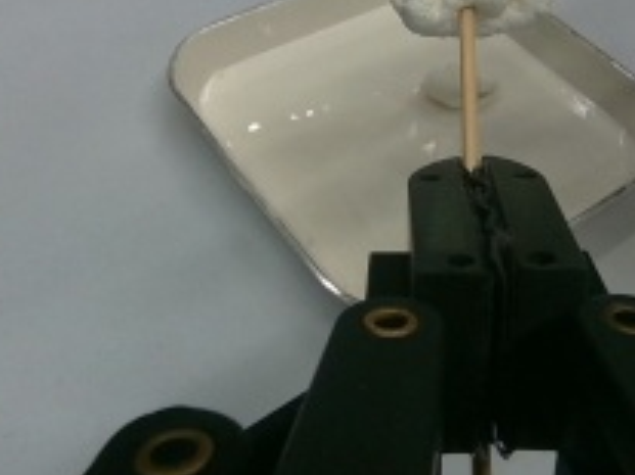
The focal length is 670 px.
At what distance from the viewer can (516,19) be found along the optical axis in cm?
9.7

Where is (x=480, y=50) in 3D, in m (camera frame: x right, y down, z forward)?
(0.070, -0.081, 0.278)

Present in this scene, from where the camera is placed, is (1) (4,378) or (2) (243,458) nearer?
(2) (243,458)

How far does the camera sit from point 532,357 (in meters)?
0.077

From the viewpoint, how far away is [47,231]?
0.233m

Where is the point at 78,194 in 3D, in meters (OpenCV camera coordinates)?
(-0.081, -0.015, 0.242)

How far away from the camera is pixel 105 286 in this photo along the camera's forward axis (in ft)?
0.723

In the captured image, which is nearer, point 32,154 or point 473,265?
point 473,265

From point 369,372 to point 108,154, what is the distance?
208 mm

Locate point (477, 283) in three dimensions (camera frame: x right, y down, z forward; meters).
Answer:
(0.019, 0.005, 0.076)

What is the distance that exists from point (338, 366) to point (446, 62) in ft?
0.760

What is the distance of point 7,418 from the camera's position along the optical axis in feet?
0.647

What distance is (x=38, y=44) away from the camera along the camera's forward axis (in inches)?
11.38

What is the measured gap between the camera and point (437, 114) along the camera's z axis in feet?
0.841

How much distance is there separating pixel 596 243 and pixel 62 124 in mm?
201

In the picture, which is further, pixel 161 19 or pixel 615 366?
pixel 161 19

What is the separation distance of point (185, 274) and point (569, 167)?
5.59 inches

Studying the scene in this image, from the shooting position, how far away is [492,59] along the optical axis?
0.275m

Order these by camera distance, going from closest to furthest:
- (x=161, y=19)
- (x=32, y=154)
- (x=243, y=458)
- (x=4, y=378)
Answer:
(x=243, y=458)
(x=4, y=378)
(x=32, y=154)
(x=161, y=19)

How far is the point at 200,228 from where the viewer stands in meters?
0.232

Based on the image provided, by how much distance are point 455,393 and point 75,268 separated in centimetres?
17.3

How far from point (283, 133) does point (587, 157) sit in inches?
4.56

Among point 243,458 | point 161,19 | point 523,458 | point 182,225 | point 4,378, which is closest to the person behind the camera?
point 243,458
